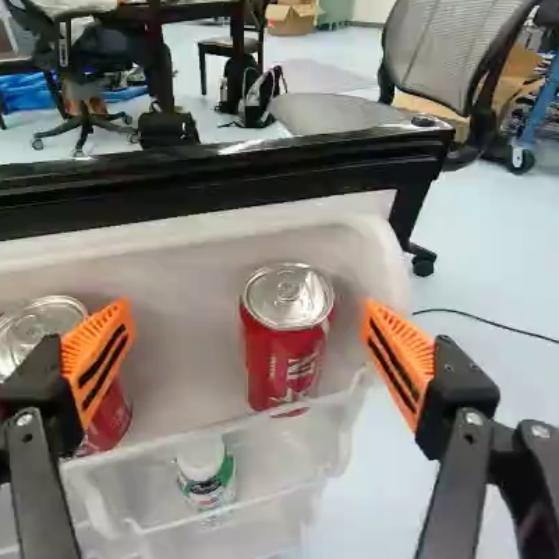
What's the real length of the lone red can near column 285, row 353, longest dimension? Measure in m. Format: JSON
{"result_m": 0.087}
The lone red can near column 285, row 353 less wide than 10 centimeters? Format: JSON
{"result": true}
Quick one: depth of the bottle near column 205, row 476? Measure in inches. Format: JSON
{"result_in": 10.9}
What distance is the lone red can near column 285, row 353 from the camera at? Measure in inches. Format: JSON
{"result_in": 7.4}
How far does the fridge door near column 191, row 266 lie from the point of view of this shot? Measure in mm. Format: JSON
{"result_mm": 203}
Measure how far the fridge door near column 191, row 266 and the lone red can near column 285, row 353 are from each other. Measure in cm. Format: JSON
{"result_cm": 7.4}
